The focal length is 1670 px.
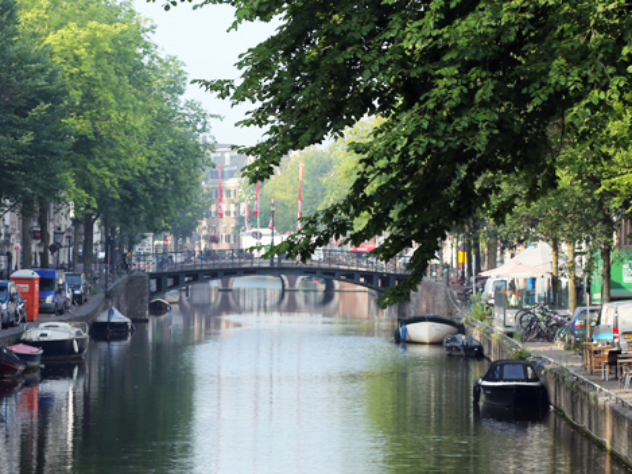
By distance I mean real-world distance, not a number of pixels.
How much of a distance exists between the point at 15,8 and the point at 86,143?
14.3m

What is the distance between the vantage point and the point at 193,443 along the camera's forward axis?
39.5 m

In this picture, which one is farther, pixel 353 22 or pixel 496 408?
pixel 496 408

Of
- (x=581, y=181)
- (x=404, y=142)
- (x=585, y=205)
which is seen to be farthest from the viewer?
(x=585, y=205)

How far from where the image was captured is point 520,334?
2457 inches

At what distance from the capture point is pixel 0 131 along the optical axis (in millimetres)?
61512

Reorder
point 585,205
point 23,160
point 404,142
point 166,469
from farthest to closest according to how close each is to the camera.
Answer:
point 23,160
point 585,205
point 166,469
point 404,142

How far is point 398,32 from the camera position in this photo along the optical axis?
19.4 m

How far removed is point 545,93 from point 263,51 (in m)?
3.73

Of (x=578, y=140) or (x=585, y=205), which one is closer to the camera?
(x=578, y=140)

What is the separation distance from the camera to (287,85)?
20485mm

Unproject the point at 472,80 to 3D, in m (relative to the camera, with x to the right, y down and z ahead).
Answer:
(1.80, -1.81, 19.30)

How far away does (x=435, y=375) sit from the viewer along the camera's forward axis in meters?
60.2

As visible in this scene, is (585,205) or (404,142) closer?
(404,142)

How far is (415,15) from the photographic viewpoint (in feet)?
65.0

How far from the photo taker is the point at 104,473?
3390 centimetres

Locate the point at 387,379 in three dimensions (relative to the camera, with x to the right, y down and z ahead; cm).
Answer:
(250, 499, 5859)

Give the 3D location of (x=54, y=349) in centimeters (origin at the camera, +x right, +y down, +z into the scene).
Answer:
(-1014, 436, 6447)

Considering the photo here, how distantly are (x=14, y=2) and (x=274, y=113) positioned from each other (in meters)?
44.2

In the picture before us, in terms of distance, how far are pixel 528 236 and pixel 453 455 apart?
104 feet

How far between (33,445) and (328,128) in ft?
65.0

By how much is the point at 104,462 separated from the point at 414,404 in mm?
15338

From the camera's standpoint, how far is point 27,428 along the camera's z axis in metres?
41.7
